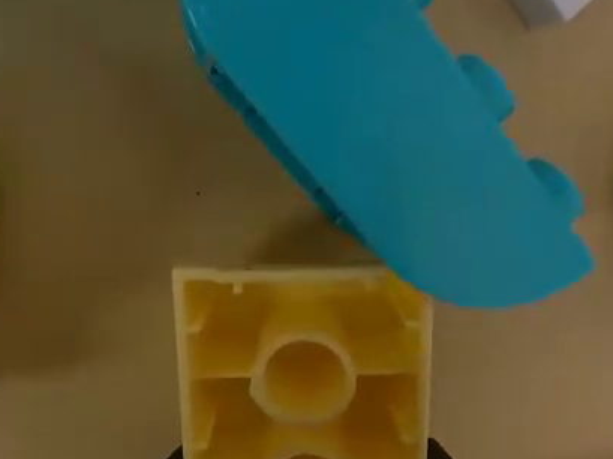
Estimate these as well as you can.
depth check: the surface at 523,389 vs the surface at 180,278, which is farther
The surface at 523,389.
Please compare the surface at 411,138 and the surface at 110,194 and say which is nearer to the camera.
The surface at 411,138.
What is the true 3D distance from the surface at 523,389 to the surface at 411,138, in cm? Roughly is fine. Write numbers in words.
Seven centimetres.
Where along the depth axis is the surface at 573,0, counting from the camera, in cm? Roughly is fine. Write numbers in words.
Nine centimetres.
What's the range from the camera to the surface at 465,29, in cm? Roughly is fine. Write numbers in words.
Ten centimetres.
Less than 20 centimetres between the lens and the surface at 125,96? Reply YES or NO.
YES.
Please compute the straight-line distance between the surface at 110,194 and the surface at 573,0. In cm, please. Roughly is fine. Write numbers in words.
Seven centimetres.
